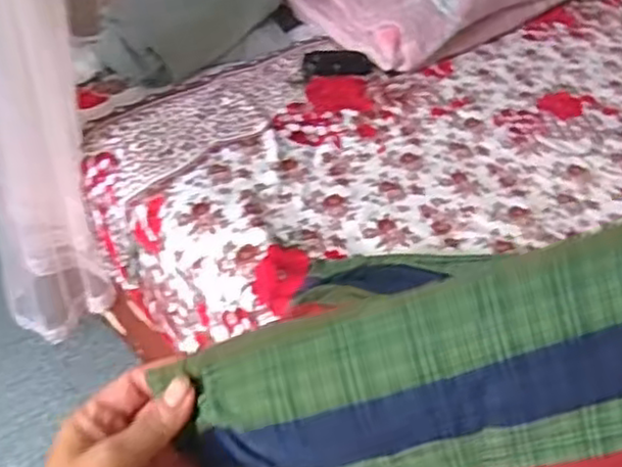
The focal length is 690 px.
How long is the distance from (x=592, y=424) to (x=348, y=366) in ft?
0.473

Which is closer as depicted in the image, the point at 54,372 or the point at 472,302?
the point at 472,302

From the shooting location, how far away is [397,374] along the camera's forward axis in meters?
0.356

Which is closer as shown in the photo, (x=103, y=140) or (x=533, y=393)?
(x=533, y=393)

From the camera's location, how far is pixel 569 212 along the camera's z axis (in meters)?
0.861

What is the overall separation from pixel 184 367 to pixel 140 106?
2.383 ft

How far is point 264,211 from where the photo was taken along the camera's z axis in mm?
840

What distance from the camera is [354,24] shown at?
3.878 feet

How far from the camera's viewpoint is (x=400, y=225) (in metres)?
0.831

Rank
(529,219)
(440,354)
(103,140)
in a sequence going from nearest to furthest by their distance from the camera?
(440,354) → (529,219) → (103,140)

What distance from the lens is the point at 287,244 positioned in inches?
31.17

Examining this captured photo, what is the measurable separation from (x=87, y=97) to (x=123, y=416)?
2.551ft

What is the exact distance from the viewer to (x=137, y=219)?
2.893 feet

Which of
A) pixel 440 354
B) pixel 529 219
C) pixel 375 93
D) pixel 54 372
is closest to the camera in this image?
pixel 440 354

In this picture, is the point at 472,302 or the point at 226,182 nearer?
the point at 472,302

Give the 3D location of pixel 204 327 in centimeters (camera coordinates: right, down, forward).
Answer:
(-12.7, 11.4, 85.8)

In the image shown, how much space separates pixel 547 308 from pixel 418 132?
68.2 cm

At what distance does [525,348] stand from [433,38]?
86.8 centimetres

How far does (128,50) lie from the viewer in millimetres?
1086

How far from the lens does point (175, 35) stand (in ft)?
3.586

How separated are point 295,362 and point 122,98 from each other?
0.782m

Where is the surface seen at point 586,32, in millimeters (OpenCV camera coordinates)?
(548, -400, 1333)

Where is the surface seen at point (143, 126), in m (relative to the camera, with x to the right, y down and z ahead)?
(-0.228, -0.148, 0.984)
